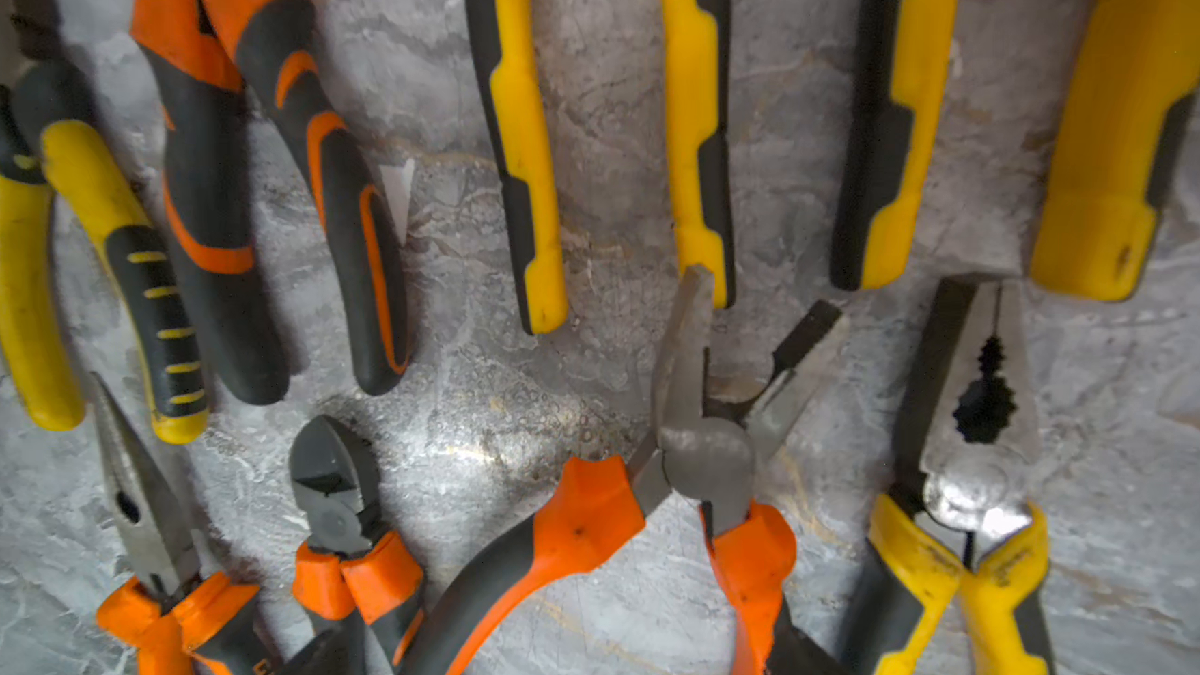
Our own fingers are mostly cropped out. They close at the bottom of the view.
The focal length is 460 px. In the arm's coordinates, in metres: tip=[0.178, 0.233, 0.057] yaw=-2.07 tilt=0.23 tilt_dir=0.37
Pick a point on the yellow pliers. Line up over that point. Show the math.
Yellow pliers: at (40, 146)
Spot straight below the gripper: (597, 519)
Offset right in the picture ≈ -0.147 m
Offset up in the picture ≈ 0.098 m
Picture right, in the arm's axes = (cos(yaw), sin(yaw)) = (cos(-2.07), sin(-2.07)) = (-0.479, -0.878)
Picture up, in the arm's axes = (-sin(yaw), cos(yaw)) = (0.878, -0.479)
Move = offset right * picture right + offset up * picture up = -0.147 * (-0.479, -0.878) + 0.098 * (0.878, -0.479) = (0.156, 0.082) m
Goal = tip + move = (0.178, 0.233) + (0.156, 0.082) = (0.334, 0.315) m
Length of the move = sqrt(0.156^2 + 0.082^2) = 0.176 m
Already lined up (within 0.02 m)? 0.176 >= 0.02, so no
